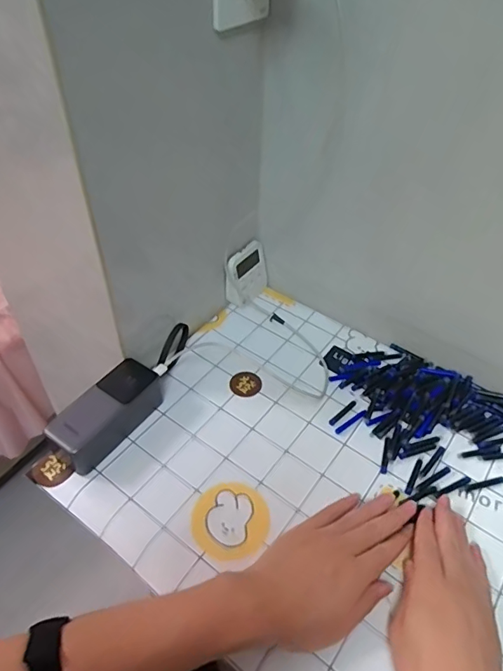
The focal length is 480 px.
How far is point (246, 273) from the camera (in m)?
0.690
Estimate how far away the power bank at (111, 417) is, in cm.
53.8
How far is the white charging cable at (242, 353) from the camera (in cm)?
63.3
